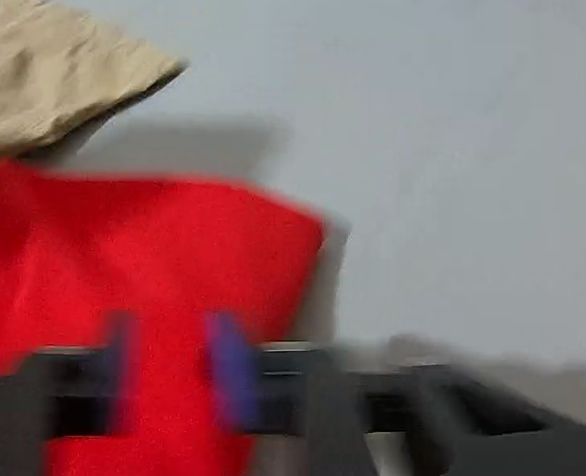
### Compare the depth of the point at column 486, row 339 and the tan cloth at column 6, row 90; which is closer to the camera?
The point at column 486, row 339 sits closer.

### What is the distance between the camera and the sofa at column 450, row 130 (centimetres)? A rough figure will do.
Looks like 35 cm.

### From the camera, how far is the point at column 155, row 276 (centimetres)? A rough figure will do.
I'd estimate 25 cm.

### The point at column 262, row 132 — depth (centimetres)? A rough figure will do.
I'd estimate 36 cm.

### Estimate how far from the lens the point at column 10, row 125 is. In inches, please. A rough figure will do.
Roughly 14 in.

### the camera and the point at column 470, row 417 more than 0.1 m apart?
No.

